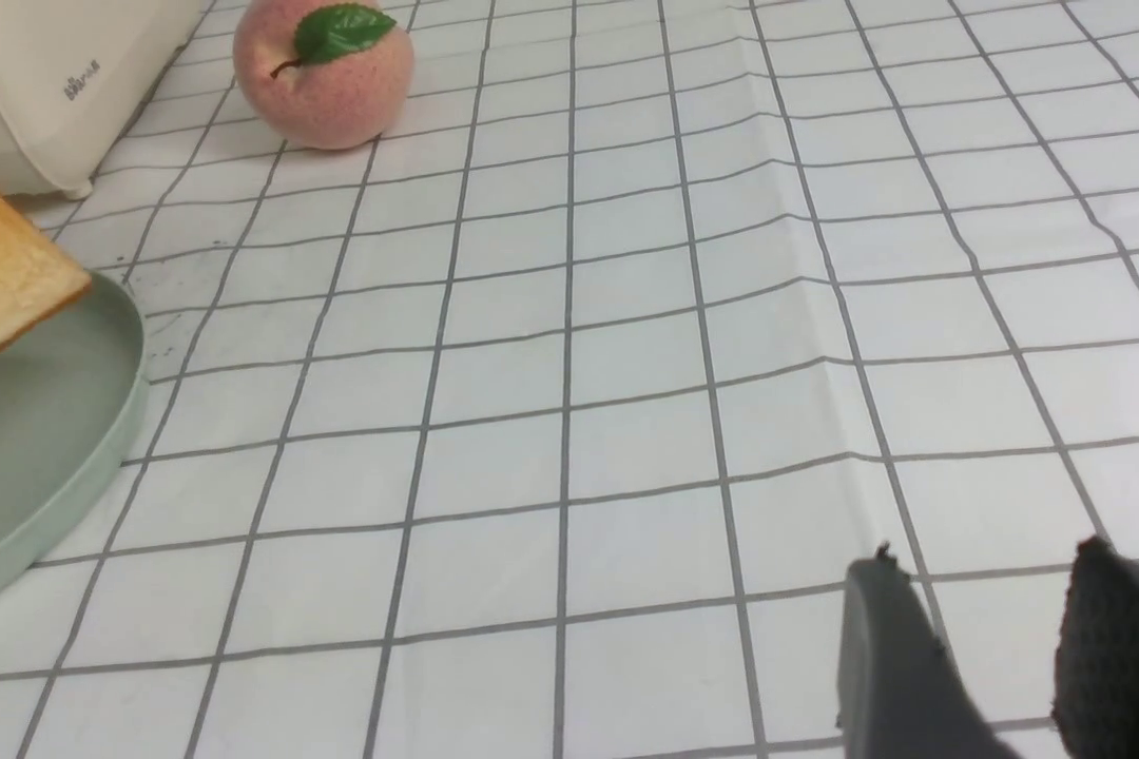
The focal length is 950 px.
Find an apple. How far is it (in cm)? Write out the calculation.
Position in the image: (324, 59)
Endpoints: (235, 74), (411, 74)
Size in the image = 411 − 235 = 176 px
Physical size ≈ 7.6 cm
Depth = focal length × physical size / size in the image = 950 × 7.6 / 176 = 41.0 cm
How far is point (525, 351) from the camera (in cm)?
32.7
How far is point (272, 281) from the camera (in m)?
0.382
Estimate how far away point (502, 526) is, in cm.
27.4
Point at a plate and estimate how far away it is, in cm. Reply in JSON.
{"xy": [24, 433], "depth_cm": 33.3}
